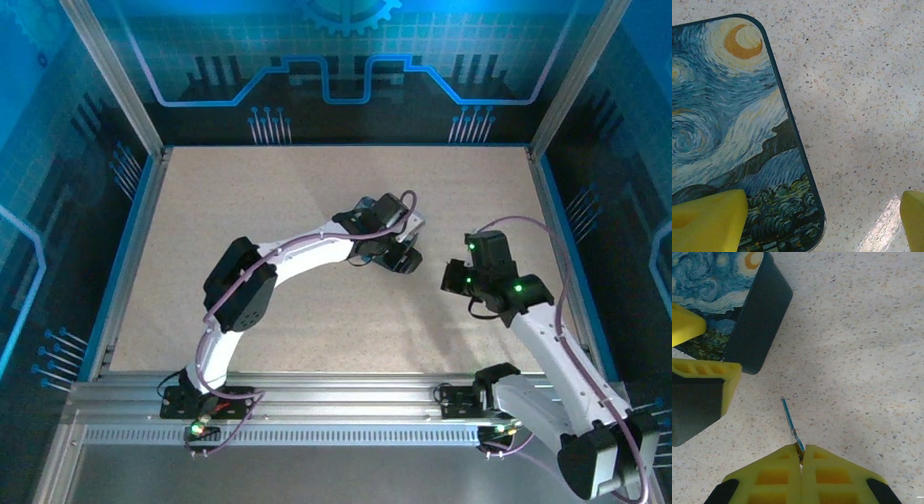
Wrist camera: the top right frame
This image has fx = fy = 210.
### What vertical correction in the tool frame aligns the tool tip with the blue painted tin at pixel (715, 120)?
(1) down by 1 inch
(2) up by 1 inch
(2) up by 1 inch

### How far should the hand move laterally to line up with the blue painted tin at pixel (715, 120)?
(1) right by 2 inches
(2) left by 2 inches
(2) left by 2 inches

